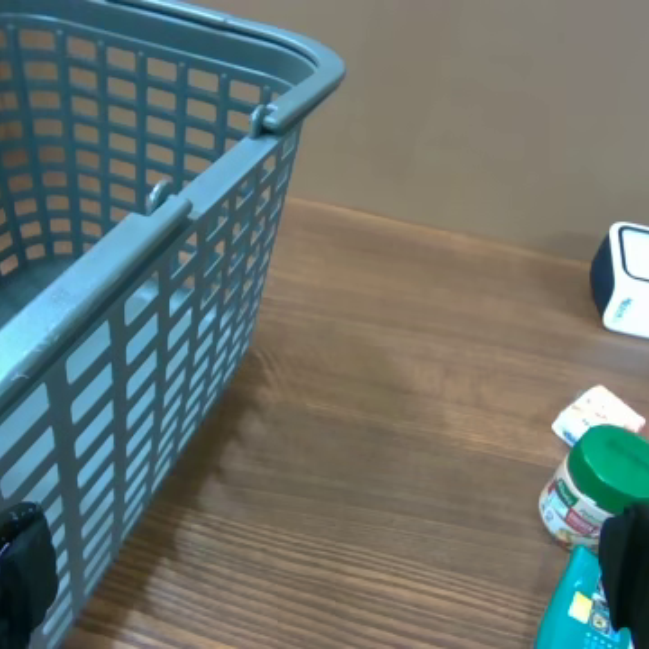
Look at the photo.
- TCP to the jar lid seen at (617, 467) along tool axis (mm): 260
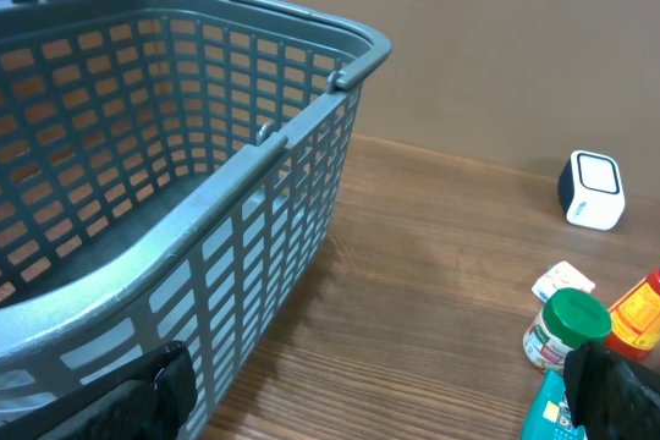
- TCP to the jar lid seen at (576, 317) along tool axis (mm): 260
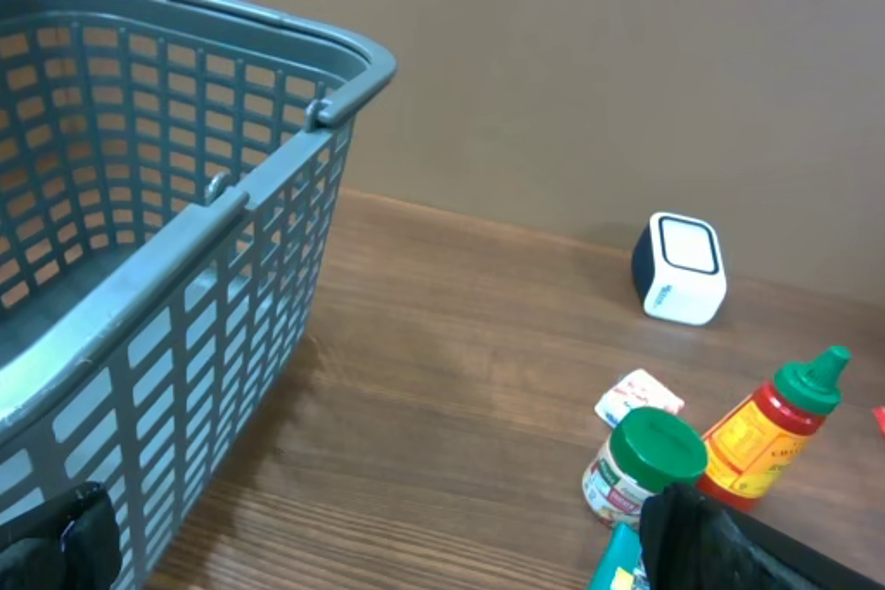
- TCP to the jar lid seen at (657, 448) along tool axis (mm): 259
